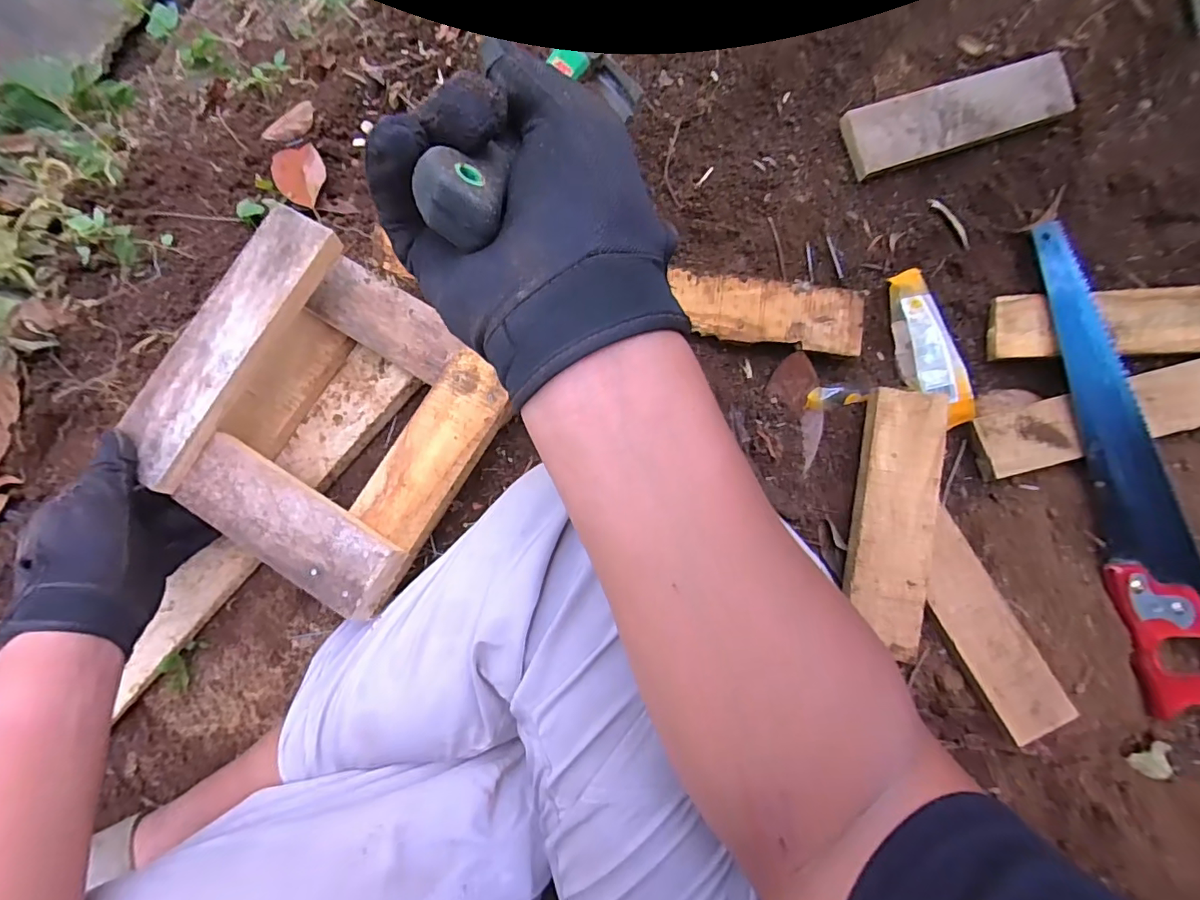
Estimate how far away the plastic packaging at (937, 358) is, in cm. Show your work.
Edge pixels: (888, 278), (957, 426)
True size ≈ 16.3 cm
Size in the image = √((957 − 888)² + (426 − 278)²) = 163 px
Focal length ≈ 520 px
Depth = focal length × true size ÷ size in the image = 520 × 16.3 ÷ 163 = 52.0 cm
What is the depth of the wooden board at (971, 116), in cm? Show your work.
Edge pixels: (846, 149), (1068, 78)
True size ≈ 23.7 cm
Size in the image = √((1068 − 846)² + (149 − 78)²) = 233 px
Depth = focal length × true size ÷ size in the image = 520 × 23.7 ÷ 233 = 52.9 cm
